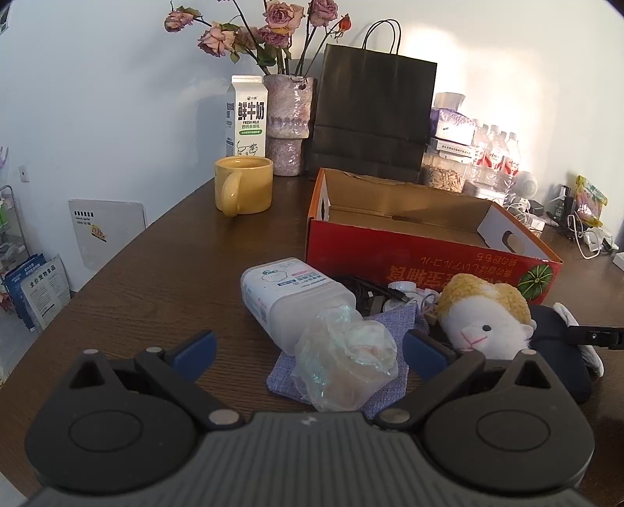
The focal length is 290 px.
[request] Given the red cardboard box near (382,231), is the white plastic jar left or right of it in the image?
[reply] left
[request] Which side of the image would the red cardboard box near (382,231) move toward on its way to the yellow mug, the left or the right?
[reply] left
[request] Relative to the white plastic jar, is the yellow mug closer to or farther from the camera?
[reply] farther
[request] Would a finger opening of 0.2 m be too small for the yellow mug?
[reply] nope
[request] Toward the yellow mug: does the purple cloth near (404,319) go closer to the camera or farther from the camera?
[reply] farther
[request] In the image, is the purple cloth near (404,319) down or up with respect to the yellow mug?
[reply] down
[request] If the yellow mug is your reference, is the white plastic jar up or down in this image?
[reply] down
